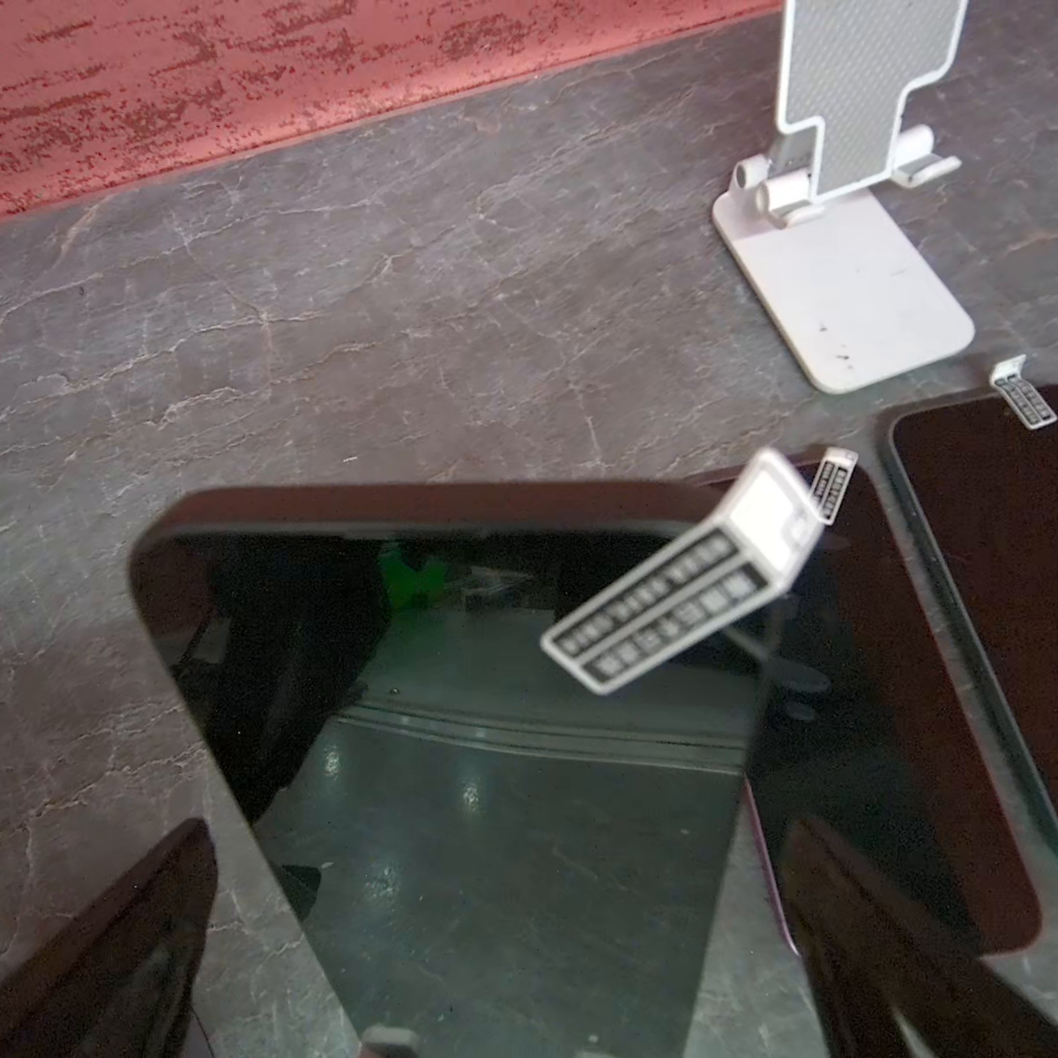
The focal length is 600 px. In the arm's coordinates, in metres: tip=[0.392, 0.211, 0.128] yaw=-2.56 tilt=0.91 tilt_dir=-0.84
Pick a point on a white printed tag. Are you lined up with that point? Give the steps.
White printed tag: pixel (726, 567)
Going straight down, the gripper lands at: (492, 858)
Offset right in the picture ≈ 0.031 m
Offset up in the picture ≈ 0.026 m
Picture right, in the arm's axes = (cos(yaw), sin(yaw)) = (cos(-2.56), sin(-2.56)) = (-0.836, -0.549)
Picture up, in the arm's axes = (-sin(yaw), cos(yaw)) = (0.549, -0.836)
Move = offset right * picture right + offset up * picture up = 0.031 * (-0.836, -0.549) + 0.026 * (0.549, -0.836) = (-0.012, -0.039) m
Target = tip + move = (0.392, 0.211) + (-0.012, -0.039) = (0.380, 0.172) m
Distance to move = sqrt((-0.012)^2 + (-0.039)^2) = 0.041 m
Lined up (within 0.02 m)? 0.041 >= 0.02, so no
